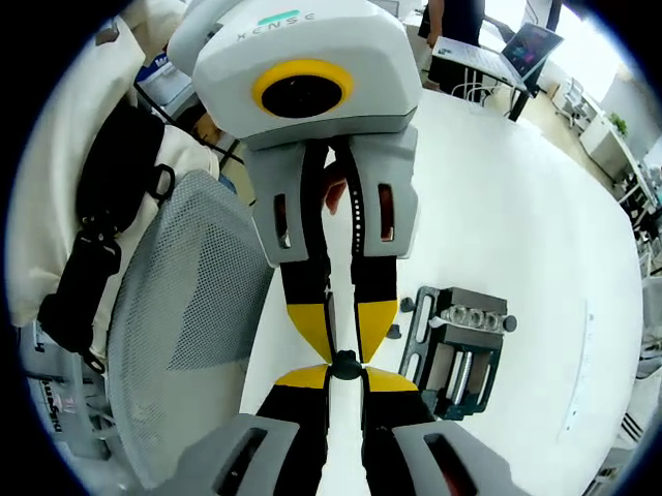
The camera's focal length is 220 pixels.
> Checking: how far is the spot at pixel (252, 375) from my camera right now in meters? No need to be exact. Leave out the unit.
0.24
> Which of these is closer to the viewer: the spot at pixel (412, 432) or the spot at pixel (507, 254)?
spot at pixel (412, 432)
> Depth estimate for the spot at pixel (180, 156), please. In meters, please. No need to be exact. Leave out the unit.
0.17
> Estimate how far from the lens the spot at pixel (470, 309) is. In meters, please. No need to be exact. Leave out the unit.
0.20
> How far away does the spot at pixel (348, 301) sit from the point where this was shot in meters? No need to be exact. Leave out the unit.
0.26
